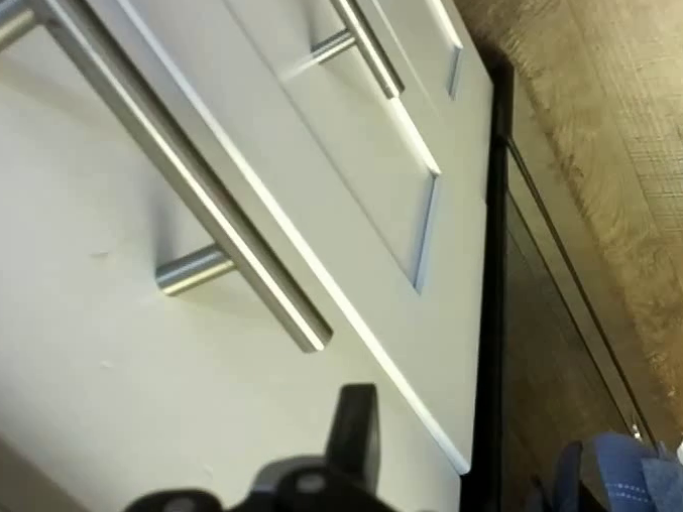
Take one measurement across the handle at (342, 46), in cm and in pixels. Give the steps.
Real span ≈ 3.4 cm
Edges: (317, 62), (372, 30)
Span in the image = √((372 − 317)² + (62 − 30)²) = 64 px
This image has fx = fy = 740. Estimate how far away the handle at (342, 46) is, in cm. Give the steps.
Distance from the camera = focal length × real span / span in the image = 740 × 3.4 / 64 = 39.3 cm
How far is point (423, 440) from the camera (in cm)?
35.4
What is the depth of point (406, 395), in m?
0.353
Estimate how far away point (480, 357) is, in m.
0.465
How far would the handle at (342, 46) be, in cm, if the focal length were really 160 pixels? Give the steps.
Distance from the camera = focal length × real span / span in the image = 160 × 3.4 / 64 = 8.5 cm
